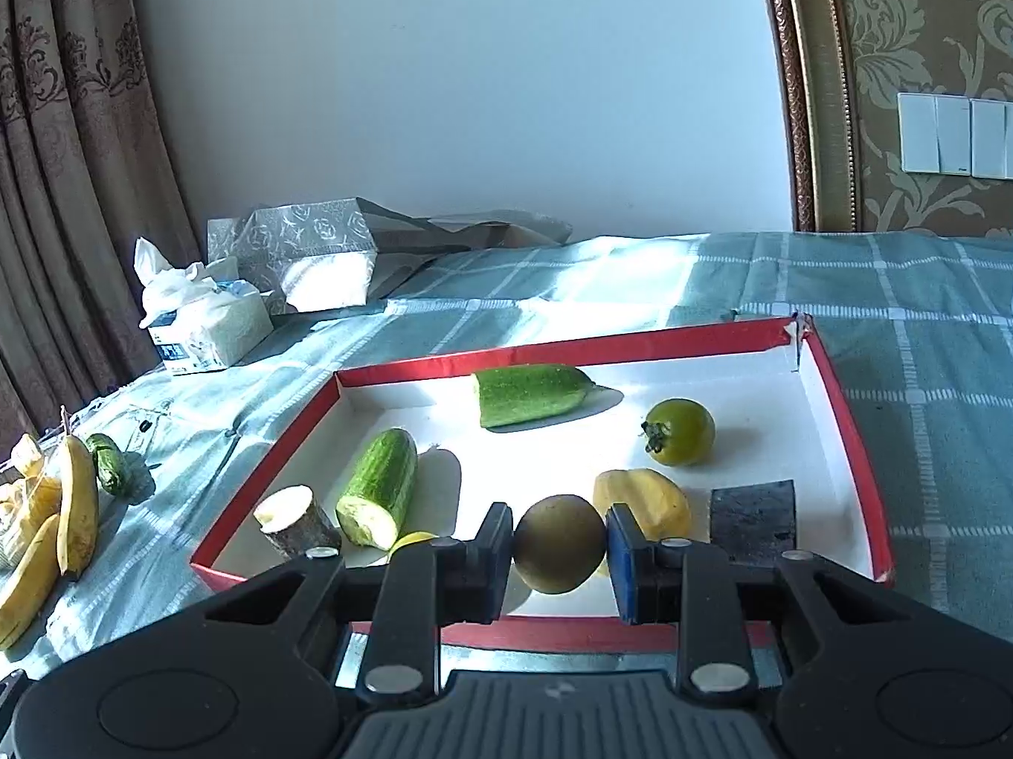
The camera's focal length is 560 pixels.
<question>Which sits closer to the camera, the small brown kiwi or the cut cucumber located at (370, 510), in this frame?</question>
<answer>the small brown kiwi</answer>
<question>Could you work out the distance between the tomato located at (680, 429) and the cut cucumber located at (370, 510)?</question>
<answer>15.1 centimetres</answer>
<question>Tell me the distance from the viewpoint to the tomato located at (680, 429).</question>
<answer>25.5 centimetres</answer>
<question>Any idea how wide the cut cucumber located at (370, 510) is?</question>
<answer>3.1 centimetres</answer>
